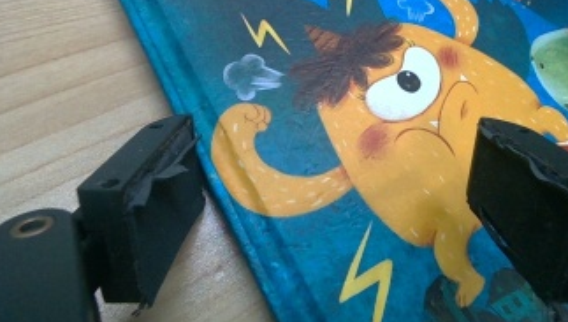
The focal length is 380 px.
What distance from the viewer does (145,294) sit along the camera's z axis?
6.8 cm

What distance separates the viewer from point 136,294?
67mm

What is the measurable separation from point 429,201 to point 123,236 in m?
0.080

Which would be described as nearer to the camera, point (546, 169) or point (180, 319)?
point (546, 169)

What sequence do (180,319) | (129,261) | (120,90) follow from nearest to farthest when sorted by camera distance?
(129,261) → (180,319) → (120,90)

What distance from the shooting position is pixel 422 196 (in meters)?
0.107

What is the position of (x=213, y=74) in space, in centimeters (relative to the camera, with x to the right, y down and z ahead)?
(-2.0, -2.5, 11.3)

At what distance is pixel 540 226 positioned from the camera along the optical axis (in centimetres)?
7.1

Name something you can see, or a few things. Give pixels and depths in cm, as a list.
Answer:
- cover (394, 83): 12.2 cm

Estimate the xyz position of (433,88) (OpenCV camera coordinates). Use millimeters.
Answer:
(50, -24, 123)

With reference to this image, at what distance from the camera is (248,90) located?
113 millimetres

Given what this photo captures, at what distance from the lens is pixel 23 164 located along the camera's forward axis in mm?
101

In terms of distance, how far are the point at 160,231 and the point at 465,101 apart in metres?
0.103

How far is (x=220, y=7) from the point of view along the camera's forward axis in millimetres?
124

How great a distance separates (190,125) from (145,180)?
0.024 meters

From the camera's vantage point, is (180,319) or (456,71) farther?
(456,71)

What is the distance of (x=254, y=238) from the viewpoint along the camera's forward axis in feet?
0.317

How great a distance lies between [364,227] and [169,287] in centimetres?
5.1
